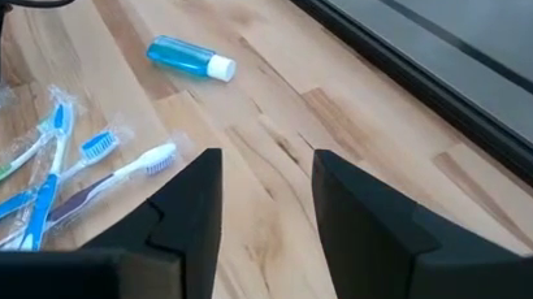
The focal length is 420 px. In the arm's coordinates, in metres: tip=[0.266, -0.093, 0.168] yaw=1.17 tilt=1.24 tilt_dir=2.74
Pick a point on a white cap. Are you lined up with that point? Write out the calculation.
White cap: at (220, 65)
Where the gripper would land if lowered straight down: below the picture
Error right in the picture ≈ -0.018 m
Error up in the picture ≈ 0.264 m
Picture right, in the arm's axes = (cos(yaw), sin(yaw)) = (cos(1.17), sin(1.17)) = (0.390, 0.921)
Picture up, in the arm's axes = (-sin(yaw), cos(yaw)) = (-0.921, 0.390)
Move = error right × picture right + error up × picture up = -0.018 × (0.390, 0.921) + 0.264 × (-0.921, 0.390) = (-0.250, 0.086) m
Target = tip + move = (0.266, -0.093) + (-0.250, 0.086) = (0.016, -0.007) m
Distance to move = √((-0.250)² + 0.086²) = 0.264 m
Lined up (within 0.02 m)? 0.264 ≥ 0.02, so no
